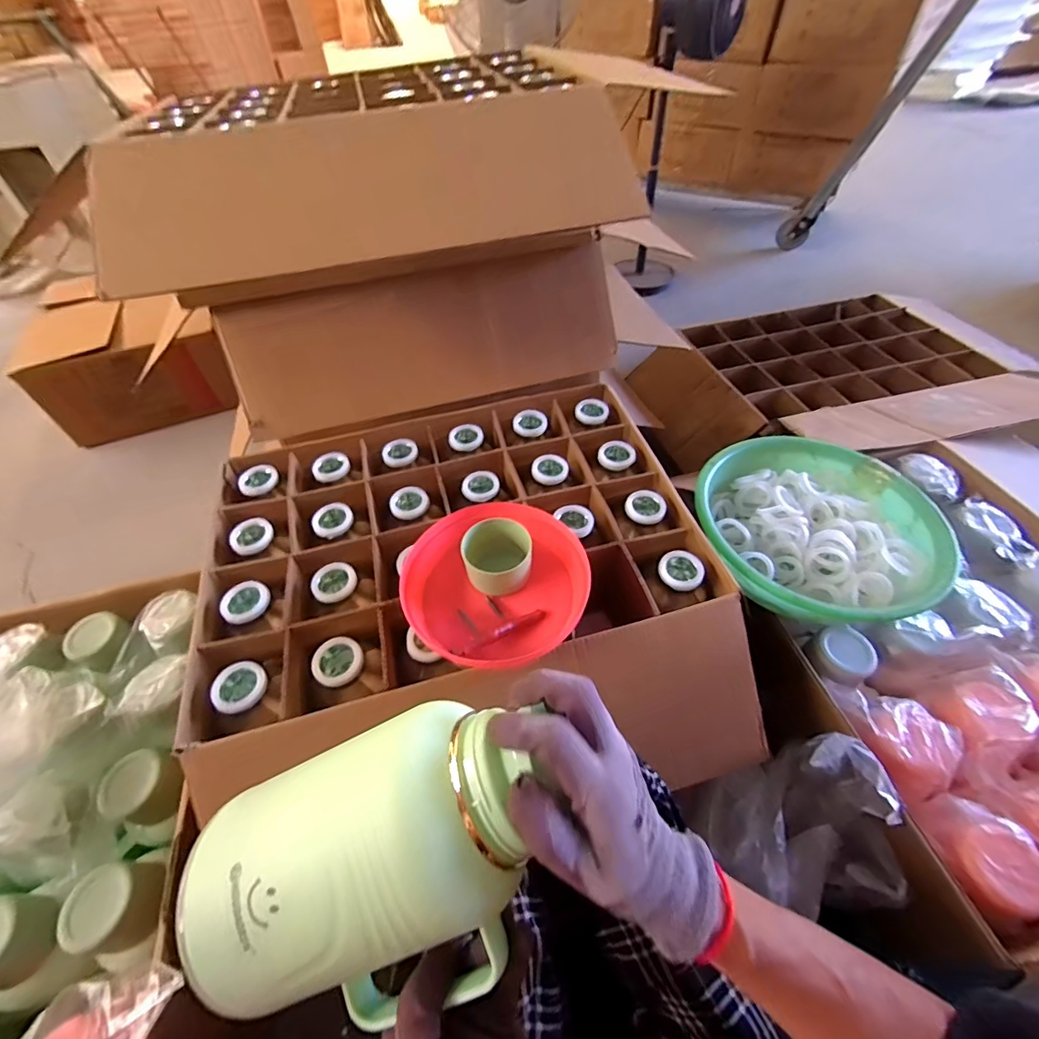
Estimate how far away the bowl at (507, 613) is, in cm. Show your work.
Opposite edges: (399, 585), (591, 585)
Actual span ≈ 24.6 cm
Span in pixels = 591 - 399 = 192 px
Focal length ≈ 470 px
Distance from the camera = focal length × actual span / span in pixels = 470 × 24.6 / 192 = 60.2 cm
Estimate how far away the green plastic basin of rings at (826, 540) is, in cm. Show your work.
Opposite edges: (702, 530), (953, 530)
Actual span ≈ 39.9 cm
Span in pixels = 953 - 702 = 251 px
Distance from the camera = focal length × actual span / span in pixels = 470 × 39.9 / 251 = 74.7 cm
